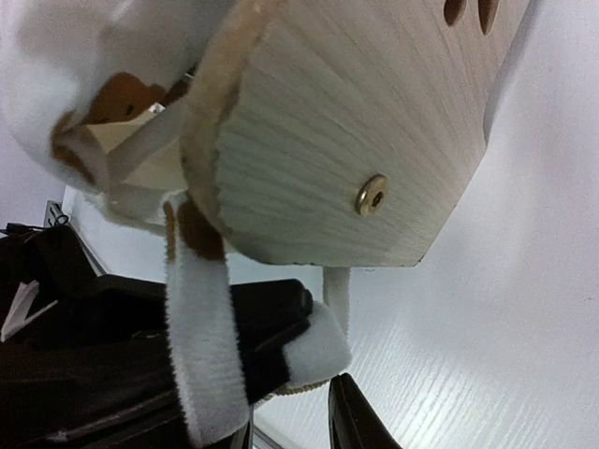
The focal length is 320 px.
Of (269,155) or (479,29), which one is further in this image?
(479,29)

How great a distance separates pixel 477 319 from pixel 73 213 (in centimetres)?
70.2

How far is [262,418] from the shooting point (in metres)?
0.215

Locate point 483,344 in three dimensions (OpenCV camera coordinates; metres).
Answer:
(0.098, 0.061, 0.137)

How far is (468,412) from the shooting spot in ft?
0.441

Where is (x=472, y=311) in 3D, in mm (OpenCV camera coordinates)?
(92, 44, 144)

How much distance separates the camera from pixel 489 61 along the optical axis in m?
0.091

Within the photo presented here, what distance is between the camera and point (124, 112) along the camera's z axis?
0.246 feet

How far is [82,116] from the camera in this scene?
0.198ft

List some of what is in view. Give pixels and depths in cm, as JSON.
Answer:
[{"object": "shiny brass-coloured metal screw", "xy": [375, 196], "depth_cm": 8.1}, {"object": "pet bed", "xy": [356, 122], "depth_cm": 6.1}, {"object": "white counter", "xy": [487, 355], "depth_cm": 13.5}]

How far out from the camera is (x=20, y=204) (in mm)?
562

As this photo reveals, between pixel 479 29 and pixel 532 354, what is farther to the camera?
pixel 532 354

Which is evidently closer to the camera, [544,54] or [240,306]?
[240,306]

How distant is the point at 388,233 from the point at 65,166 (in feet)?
0.323

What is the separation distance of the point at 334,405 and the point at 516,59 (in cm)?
19.5

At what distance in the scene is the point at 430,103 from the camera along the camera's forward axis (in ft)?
0.253

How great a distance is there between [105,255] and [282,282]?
44.6cm

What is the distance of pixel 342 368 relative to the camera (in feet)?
0.197
